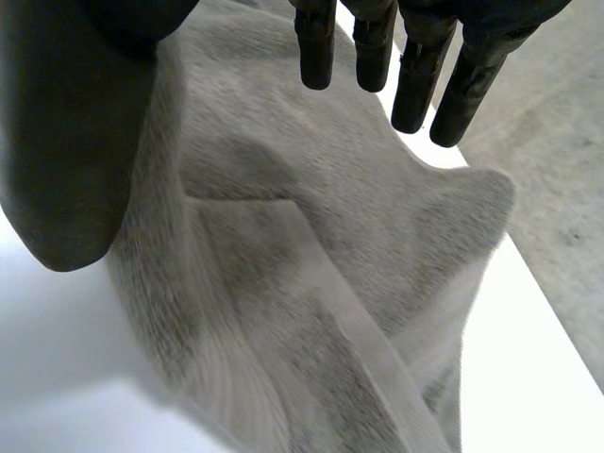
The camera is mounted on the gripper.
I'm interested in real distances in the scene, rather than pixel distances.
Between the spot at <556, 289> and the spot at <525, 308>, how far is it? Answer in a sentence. The segment joining the spot at <525, 308> and the spot at <556, 289> has a length of 11.0 centimetres.
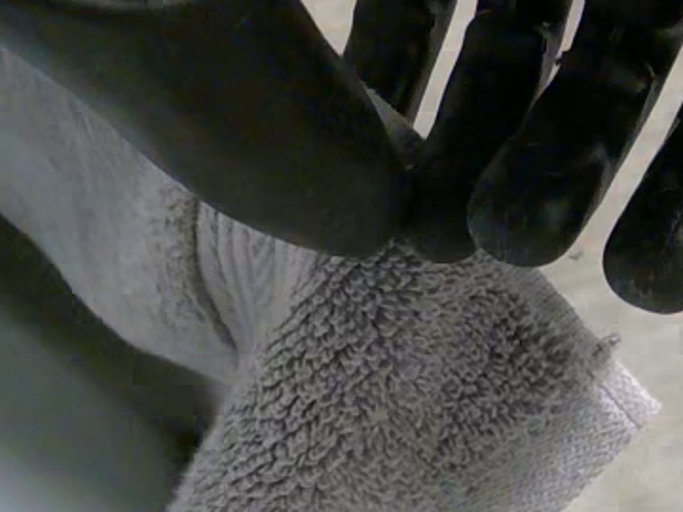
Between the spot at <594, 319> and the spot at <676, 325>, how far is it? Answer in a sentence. The segment joining the spot at <676, 325> and the spot at <594, 319> has a length of 6.2 centimetres.
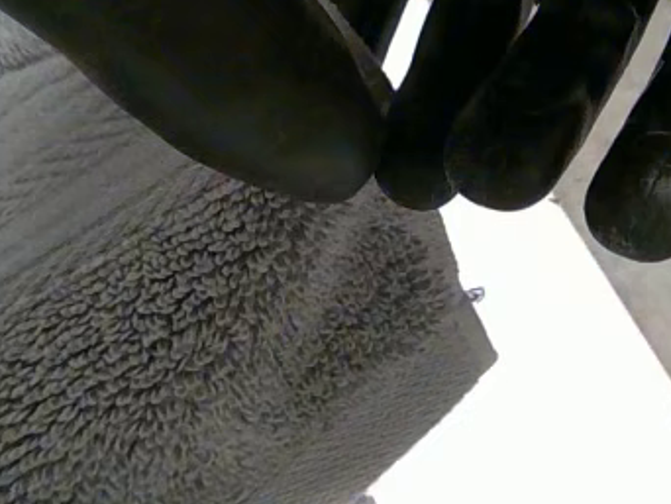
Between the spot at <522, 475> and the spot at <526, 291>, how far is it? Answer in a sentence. The segment joining the spot at <526, 291> and the spot at <522, 475> has a length of 15.3 centimetres.
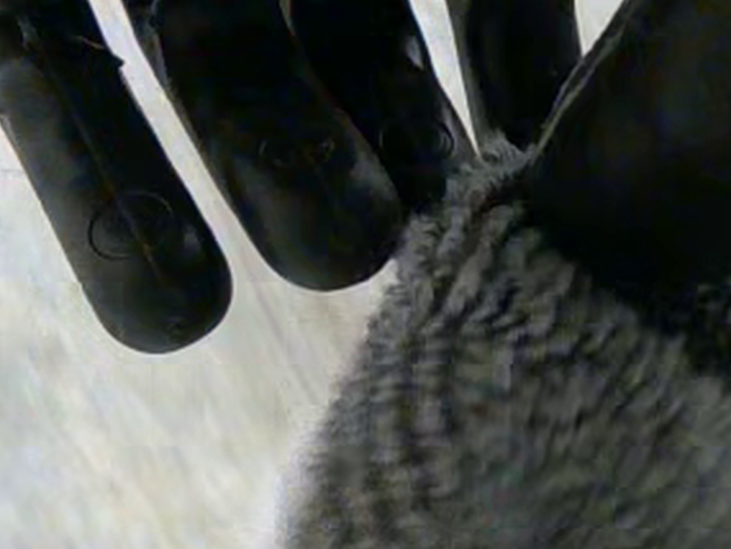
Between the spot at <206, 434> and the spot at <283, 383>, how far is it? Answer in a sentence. The segment joining the spot at <283, 383> and the spot at <206, 434> has a length of 5.6 centimetres.
